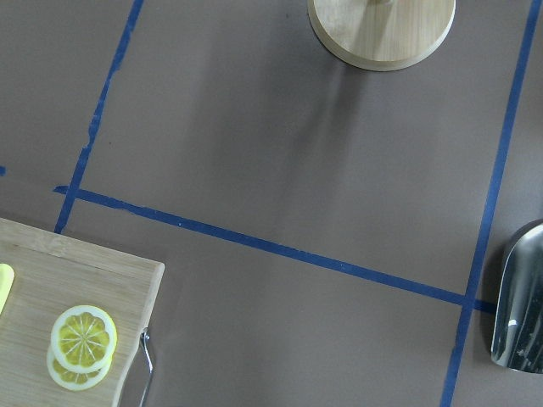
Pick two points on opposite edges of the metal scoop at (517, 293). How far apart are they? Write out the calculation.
True span ≈ 12.8 cm
Edge pixels: (517, 232), (517, 370)
Span in the image = 370 - 232 = 138 px
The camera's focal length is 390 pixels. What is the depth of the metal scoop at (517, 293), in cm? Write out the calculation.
Depth = focal length × true span / span in the image = 390 × 12.8 / 138 = 36.2 cm
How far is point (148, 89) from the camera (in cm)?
40.1
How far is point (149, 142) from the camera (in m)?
0.39
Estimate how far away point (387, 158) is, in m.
0.39
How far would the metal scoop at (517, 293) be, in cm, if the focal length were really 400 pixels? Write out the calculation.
Depth = focal length × true span / span in the image = 400 × 12.8 / 138 = 37.1 cm
